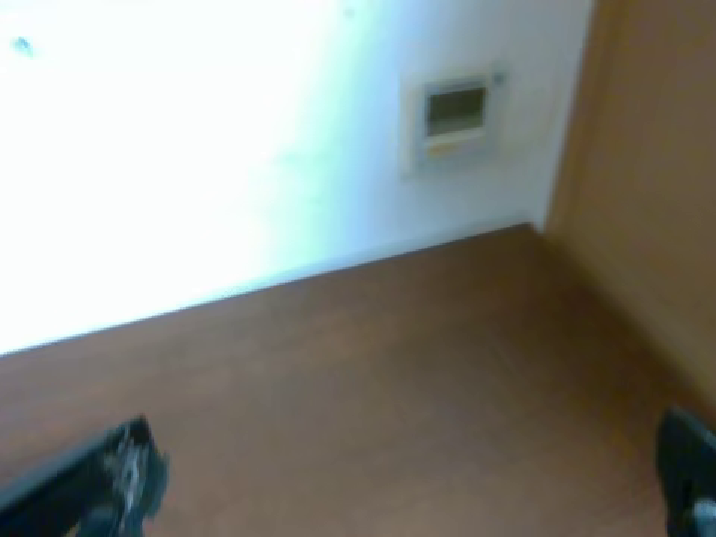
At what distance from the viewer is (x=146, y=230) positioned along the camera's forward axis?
56.9 cm

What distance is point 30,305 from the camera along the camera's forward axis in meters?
0.585

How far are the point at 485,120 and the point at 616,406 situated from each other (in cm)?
37.6

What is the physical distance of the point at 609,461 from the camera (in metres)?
0.464

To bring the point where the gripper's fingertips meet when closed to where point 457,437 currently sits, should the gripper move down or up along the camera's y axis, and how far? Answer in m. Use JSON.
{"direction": "down", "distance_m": 0.139}

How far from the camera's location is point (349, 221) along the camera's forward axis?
0.659 metres

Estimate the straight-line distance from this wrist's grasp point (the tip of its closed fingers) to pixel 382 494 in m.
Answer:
0.401

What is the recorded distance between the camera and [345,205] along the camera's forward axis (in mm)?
639

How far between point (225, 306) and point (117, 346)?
130 mm

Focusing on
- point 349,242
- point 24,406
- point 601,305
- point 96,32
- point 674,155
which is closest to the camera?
point 96,32

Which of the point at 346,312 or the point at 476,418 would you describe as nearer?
the point at 476,418

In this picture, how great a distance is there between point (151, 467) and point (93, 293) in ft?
1.909

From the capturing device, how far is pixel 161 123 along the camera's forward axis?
49.3 centimetres

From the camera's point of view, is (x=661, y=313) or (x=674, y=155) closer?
(x=674, y=155)

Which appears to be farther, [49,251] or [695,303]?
[49,251]

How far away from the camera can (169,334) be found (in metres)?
0.592

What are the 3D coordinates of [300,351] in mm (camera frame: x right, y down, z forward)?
(-66, 96, 571)

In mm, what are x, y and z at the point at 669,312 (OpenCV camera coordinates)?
(369, 52, 550)

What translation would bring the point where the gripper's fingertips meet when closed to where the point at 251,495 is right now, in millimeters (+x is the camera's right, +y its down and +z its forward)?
(-104, 178, 363)

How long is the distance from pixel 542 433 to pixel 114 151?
1.708ft

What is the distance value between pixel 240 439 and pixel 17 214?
0.322 m

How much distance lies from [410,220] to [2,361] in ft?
1.732

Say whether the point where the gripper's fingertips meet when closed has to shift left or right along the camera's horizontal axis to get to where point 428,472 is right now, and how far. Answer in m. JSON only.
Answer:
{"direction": "right", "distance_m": 0.064}

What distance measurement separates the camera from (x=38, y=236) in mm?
531

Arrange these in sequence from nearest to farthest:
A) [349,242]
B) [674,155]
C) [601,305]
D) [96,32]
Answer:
[96,32] < [674,155] < [601,305] < [349,242]

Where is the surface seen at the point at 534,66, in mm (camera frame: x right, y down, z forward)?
(219, -250, 583)

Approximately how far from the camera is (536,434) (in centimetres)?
48.7
